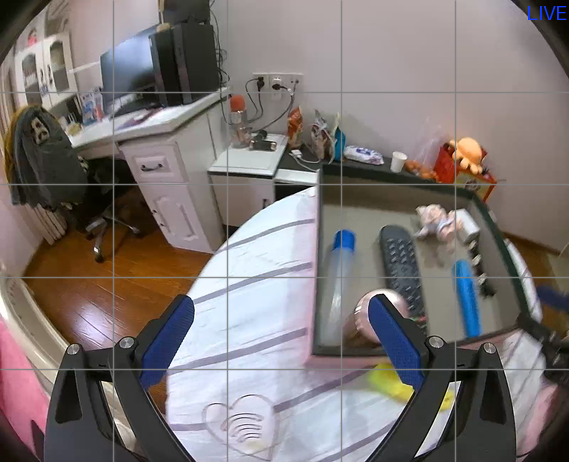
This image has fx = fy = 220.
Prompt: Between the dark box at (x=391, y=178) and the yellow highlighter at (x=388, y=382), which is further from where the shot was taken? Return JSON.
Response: {"estimate": "dark box"}

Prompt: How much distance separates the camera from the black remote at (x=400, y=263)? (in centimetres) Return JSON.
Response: {"estimate_cm": 21.4}

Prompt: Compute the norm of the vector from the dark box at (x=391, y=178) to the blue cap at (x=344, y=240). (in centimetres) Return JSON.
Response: {"estimate_cm": 12.9}

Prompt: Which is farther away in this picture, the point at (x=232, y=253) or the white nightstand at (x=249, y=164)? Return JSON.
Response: {"estimate": "white nightstand at (x=249, y=164)"}

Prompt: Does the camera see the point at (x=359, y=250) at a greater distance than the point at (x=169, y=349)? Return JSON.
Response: {"estimate": true}

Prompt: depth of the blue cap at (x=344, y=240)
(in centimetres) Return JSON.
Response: {"estimate_cm": 22.9}

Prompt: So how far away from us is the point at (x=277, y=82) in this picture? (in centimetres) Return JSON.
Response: {"estimate_cm": 87.0}

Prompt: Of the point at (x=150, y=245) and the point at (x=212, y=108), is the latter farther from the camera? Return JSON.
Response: {"estimate": false}

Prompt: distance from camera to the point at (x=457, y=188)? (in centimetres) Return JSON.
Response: {"estimate_cm": 25.7}

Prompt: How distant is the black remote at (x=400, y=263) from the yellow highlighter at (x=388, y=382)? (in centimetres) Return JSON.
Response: {"estimate_cm": 12.8}

